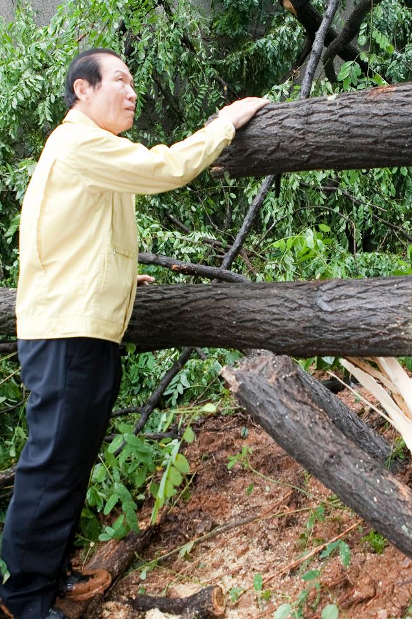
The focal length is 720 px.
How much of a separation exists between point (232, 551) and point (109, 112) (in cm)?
176

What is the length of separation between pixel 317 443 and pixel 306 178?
277cm

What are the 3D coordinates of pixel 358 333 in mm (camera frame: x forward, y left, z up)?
(2321, -488, -77)

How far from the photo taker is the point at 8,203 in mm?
4994

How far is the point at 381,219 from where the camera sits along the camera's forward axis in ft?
17.7

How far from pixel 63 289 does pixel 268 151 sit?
863 mm

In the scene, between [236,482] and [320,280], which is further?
[236,482]

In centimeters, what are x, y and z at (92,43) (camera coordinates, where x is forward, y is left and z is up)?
(462, 73, 171)

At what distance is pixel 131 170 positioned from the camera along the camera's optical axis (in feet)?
7.72

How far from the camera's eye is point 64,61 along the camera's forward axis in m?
4.57

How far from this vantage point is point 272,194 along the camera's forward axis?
5.09m

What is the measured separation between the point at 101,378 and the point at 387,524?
1066 millimetres

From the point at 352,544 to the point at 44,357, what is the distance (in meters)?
1.31

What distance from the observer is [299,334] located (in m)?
2.48

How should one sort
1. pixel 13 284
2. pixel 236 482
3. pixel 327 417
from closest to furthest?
pixel 327 417 < pixel 236 482 < pixel 13 284

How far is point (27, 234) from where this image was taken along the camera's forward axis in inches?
99.3

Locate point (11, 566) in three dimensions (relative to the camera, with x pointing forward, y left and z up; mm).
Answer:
(2554, 688, -909)

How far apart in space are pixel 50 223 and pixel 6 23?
368 cm

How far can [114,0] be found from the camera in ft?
14.4

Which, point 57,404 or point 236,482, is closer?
point 57,404

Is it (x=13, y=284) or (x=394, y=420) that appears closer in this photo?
(x=394, y=420)

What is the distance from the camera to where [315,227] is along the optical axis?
18.1 ft

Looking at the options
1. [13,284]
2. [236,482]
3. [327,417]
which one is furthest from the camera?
[13,284]
